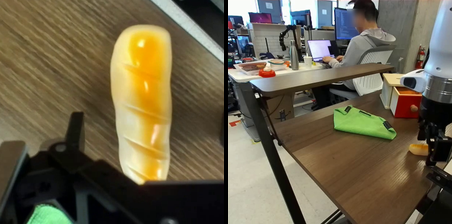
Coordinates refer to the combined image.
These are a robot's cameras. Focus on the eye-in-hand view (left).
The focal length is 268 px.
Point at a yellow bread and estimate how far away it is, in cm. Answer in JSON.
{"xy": [143, 103], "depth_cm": 13.9}
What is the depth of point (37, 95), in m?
0.168
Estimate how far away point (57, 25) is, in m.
0.155
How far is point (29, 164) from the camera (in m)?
0.111
